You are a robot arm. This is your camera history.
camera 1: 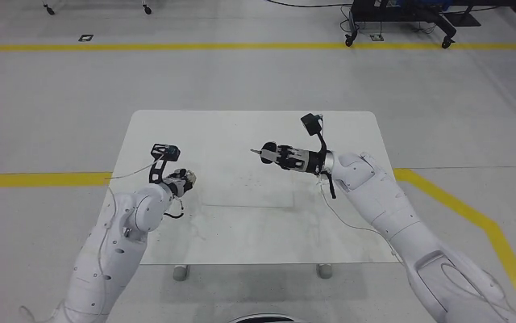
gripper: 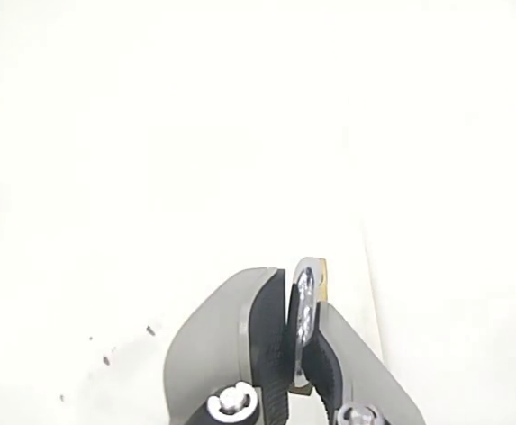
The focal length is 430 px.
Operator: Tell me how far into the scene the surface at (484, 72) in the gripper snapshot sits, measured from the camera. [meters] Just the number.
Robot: 0.220
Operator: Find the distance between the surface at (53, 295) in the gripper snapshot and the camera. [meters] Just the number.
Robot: 0.198
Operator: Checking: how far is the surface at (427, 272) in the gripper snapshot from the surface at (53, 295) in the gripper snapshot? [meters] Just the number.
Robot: 0.172
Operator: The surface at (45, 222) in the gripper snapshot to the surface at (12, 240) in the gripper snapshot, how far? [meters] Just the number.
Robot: 0.017
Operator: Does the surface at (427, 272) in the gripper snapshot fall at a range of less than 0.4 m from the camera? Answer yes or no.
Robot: yes
